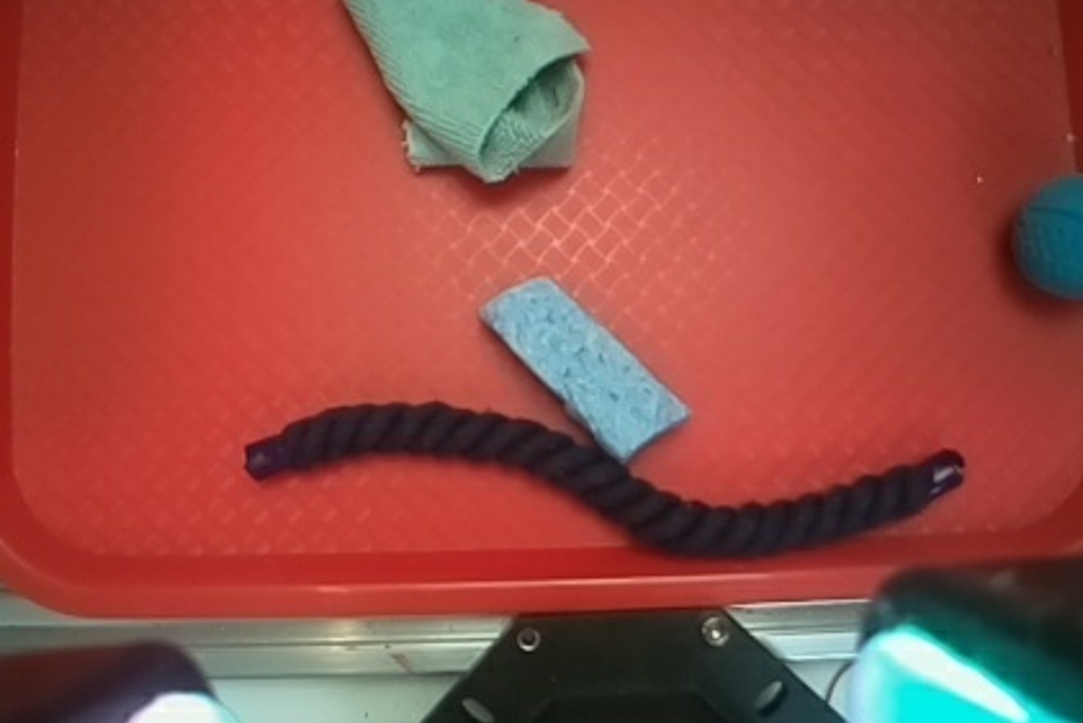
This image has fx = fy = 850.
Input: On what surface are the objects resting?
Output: A red, textured tray.
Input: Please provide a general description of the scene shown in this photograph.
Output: Several items rest in a tray with a textured base, including a folded green cloth, a light blue sponge, a dark twisted rope and a blue ball partly cut off at the right edge. Dark gripper parts are visible along the bottom of the view.
Input: Please tell me how long the light blue sponge near (585, 364) is. I need it in inches. No need to be exact.
Output: Approximately 3 in
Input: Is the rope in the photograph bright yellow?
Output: No, it is dark.
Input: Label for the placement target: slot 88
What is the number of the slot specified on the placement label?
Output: The placement label specifies slot 88.
Input: How wide should I open the fingers to get around the light blue sponge near (585, 364)? I need it in inches. No need to be exact.
Output: Approximately 1 in
